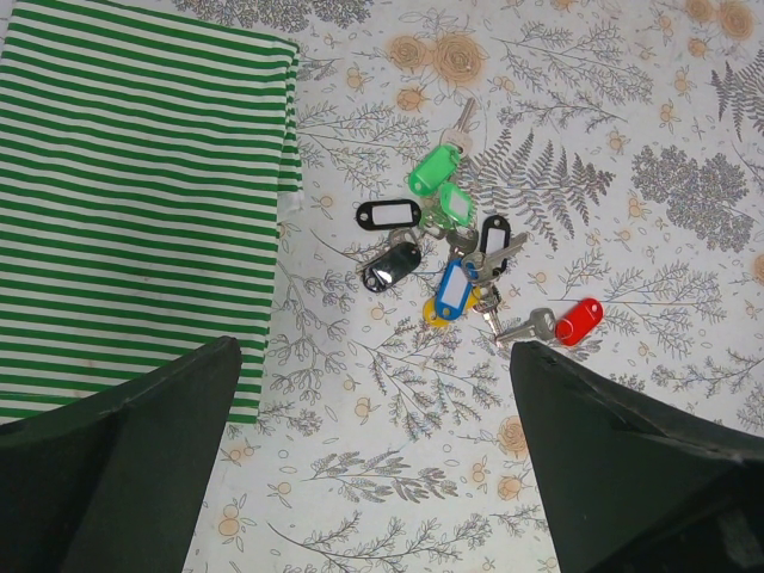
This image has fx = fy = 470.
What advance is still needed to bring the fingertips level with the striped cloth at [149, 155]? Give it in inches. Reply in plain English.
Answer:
The along-axis distance from the fingertips to the striped cloth at [149, 155] works out to 7.3 inches.
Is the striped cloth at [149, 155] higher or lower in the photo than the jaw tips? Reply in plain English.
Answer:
In the photo, the striped cloth at [149, 155] appears higher than the jaw tips.
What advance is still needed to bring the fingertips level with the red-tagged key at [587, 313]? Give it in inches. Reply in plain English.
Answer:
The along-axis distance from the fingertips to the red-tagged key at [587, 313] works out to 5.5 inches.
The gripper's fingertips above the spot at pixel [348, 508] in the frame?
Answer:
Yes.
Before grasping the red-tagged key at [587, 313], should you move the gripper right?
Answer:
Yes
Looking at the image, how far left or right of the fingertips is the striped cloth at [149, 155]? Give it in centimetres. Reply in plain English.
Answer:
In the left-right direction, the striped cloth at [149, 155] is displaced from the claw by 15.2 centimetres to the left.
